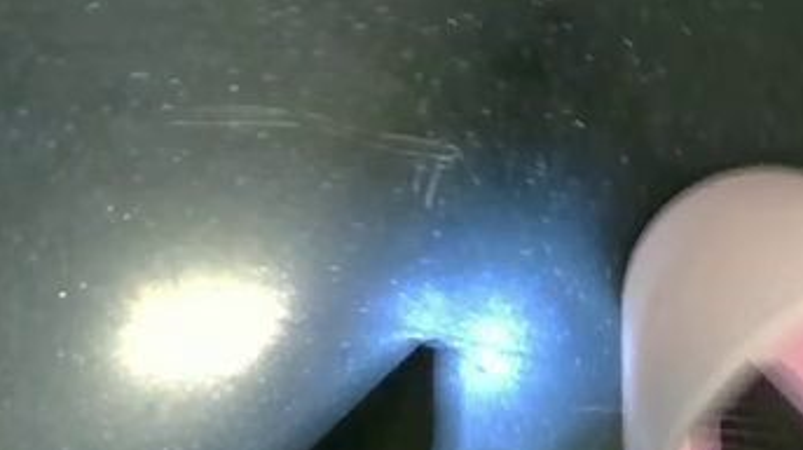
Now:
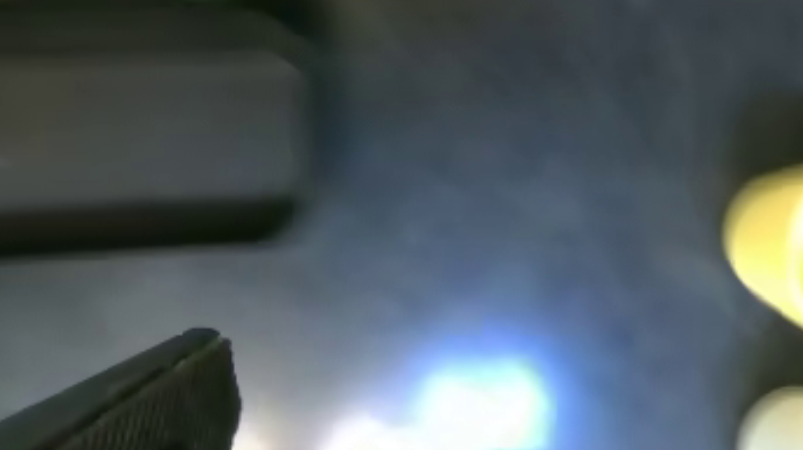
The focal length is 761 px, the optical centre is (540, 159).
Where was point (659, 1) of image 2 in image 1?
[564, 169]
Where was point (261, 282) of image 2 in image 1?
out of view
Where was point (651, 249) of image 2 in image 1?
out of view
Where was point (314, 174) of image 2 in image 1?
out of view
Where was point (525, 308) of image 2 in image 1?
out of view
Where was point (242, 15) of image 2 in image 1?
out of view
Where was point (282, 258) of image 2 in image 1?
out of view
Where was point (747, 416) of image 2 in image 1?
out of view
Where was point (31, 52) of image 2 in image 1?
out of view
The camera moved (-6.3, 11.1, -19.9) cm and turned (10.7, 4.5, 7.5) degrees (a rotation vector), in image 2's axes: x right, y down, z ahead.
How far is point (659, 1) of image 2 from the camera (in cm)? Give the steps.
Same point in image 1: (564, 169)
Lens distortion: small
Corrected for the turn = (564, 169) rotated by (-10.7, -4.5, -7.5) degrees = (515, 314)
Parallax in y = 314 − 1 = 313 px
Pixels from centre = 314 − 159 = 155 px
Depth = (focal length × move down − pixels from centre × move ahead) / parallax = (761 × 11.1 − 155 × (-19.9)) / 313 = (8447.1 − (-3084.5)) / 313 = 11531.6 / 313 = 36.8 cm
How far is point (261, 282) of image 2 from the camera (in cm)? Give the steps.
Same point in image 1: out of view, so can't triangulate
Depth ≈ 31.6 cm
